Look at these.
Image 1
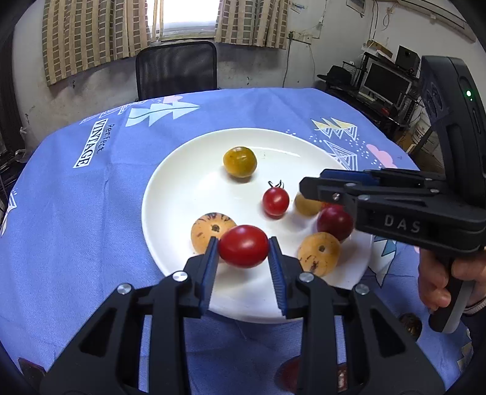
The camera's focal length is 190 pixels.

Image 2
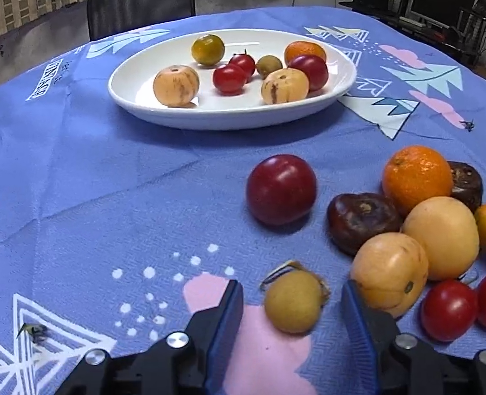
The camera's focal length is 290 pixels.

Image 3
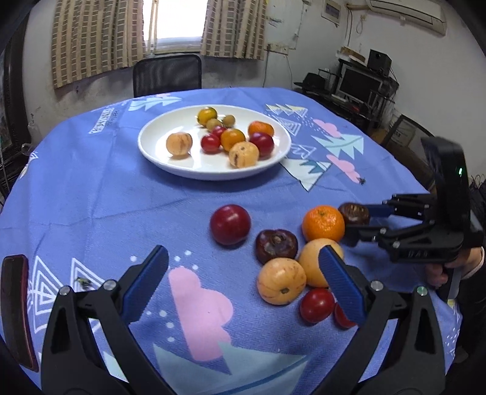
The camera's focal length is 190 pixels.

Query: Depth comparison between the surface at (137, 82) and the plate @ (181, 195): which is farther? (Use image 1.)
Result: the surface at (137, 82)
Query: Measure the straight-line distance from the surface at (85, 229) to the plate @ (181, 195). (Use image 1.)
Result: 13.4 centimetres
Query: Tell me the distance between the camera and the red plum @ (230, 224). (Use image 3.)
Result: 16.7 centimetres
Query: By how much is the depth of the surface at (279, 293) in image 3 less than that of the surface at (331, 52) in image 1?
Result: 96.7 centimetres
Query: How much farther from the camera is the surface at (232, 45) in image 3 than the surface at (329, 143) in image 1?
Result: 63.7 centimetres
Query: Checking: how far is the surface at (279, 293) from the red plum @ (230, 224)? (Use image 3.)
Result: 7.5 centimetres
